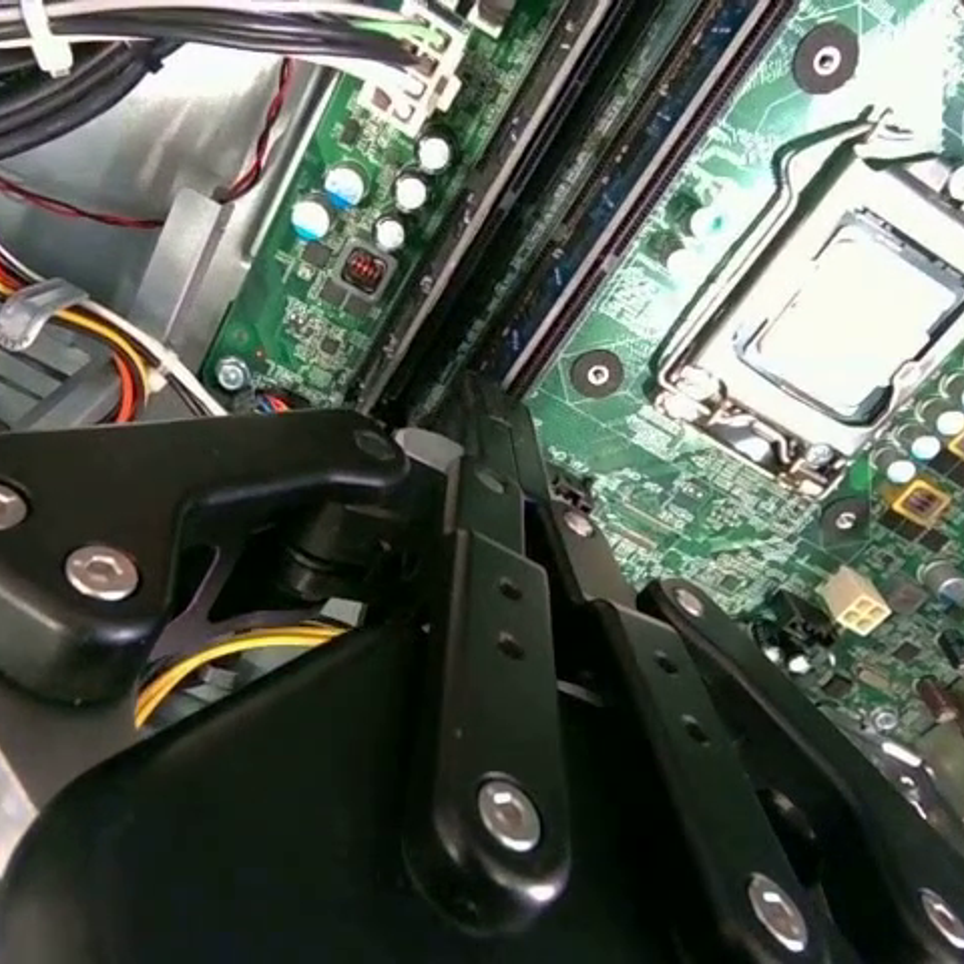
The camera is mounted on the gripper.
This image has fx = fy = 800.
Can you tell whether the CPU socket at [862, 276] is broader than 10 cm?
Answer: No.
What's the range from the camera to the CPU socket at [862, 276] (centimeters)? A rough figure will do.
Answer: 16
